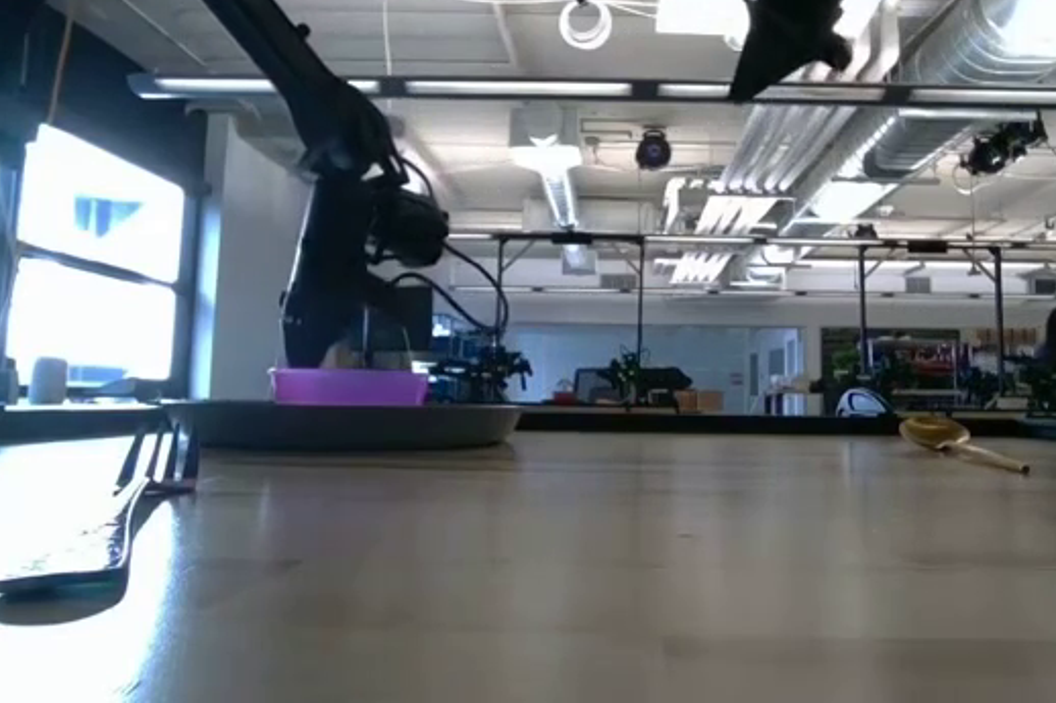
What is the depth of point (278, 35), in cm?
57.6
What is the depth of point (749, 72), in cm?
53.8
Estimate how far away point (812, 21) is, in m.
0.532
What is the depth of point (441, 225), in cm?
70.2
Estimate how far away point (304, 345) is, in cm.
61.8
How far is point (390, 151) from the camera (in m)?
0.641
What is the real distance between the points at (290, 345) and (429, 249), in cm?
16.8
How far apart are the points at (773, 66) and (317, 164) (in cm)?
40.5
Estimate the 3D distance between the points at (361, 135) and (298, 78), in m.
0.068
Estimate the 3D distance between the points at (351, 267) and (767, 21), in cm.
42.3
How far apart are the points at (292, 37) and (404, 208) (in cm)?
17.4
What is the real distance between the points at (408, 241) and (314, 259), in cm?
9.7
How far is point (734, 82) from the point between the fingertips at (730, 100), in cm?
1.5
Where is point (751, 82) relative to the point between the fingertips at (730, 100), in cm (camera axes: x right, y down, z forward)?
1.3, -0.8, -1.9
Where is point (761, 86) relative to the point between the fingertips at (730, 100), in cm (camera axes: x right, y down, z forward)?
2.3, -0.8, -1.1
